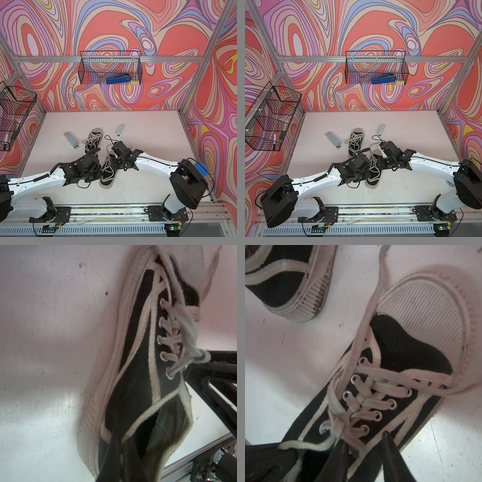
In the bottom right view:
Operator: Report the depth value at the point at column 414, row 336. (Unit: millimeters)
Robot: I'd say 115 millimeters.
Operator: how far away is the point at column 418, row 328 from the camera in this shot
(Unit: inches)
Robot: About 4.5 inches from the camera.
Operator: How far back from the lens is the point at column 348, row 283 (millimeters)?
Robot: Estimated at 162 millimeters.
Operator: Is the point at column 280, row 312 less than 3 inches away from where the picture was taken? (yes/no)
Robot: no
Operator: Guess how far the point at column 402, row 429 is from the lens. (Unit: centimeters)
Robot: It's about 11.0 centimeters away.
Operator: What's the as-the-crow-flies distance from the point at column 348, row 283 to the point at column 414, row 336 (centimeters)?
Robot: Around 10.4 centimeters, point to point.
